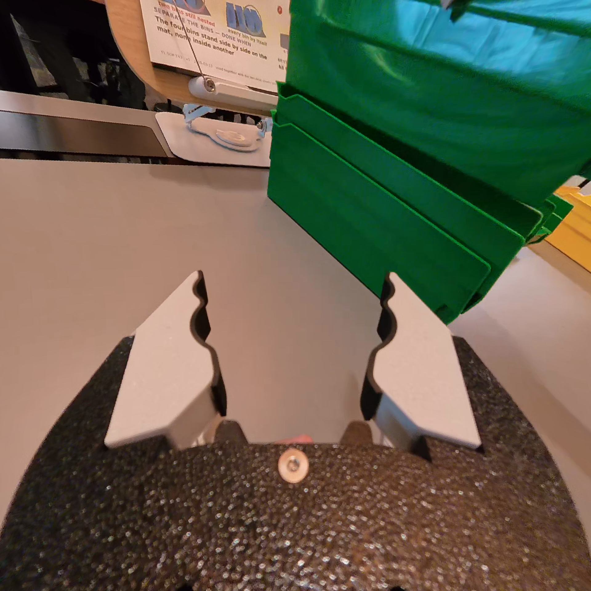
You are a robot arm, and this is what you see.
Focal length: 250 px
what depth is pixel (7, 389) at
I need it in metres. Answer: 0.141 m
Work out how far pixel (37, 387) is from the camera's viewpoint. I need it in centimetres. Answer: 14.6 cm
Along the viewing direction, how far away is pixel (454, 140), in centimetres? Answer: 17.7 cm
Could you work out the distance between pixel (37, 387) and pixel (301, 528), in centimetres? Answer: 18.6 cm
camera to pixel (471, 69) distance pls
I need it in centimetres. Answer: 15.6 cm
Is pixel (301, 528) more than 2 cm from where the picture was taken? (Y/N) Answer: Y
